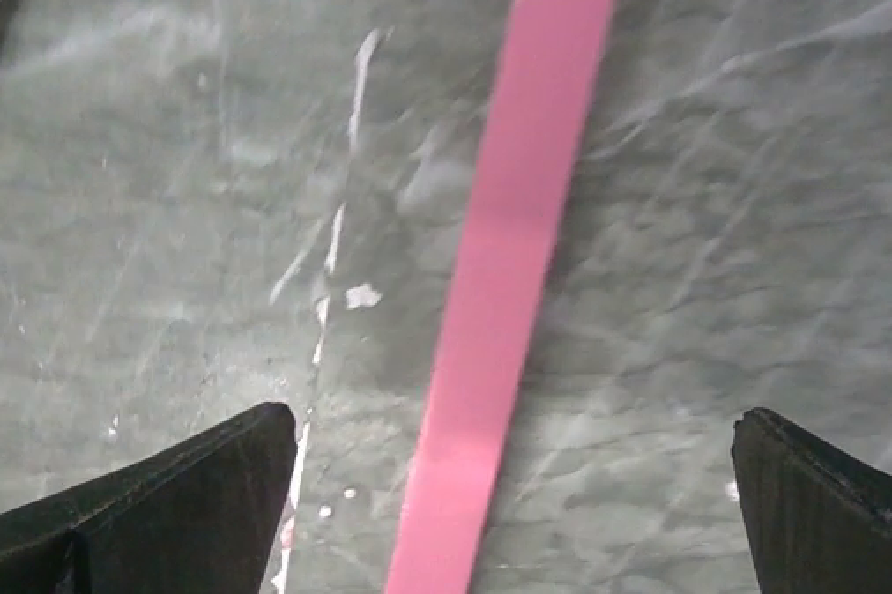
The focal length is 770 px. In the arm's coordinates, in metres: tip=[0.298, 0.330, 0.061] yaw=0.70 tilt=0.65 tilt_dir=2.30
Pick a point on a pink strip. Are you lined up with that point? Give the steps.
Pink strip: at (469, 399)
Going straight down, the gripper lands at: (525, 358)
Offset right in the image ≈ -0.015 m
Offset up in the image ≈ -0.011 m
Image right, in the arm's axes = (cos(yaw), sin(yaw)) = (cos(0.70), sin(0.70)) = (0.765, 0.644)
Image up, in the arm's axes = (-sin(yaw), cos(yaw)) = (-0.644, 0.765)
Move = offset right × image right + offset up × image up = -0.015 × (0.765, 0.644) + (-0.011) × (-0.644, 0.765) = (-0.004, -0.018) m
Target = tip + move = (0.298, 0.330) + (-0.004, -0.018) = (0.294, 0.312) m
Length of the move = √((-0.004)² + (-0.018)²) = 0.018 m
Lined up (within 0.02 m)? 0.018 < 0.02, so yes
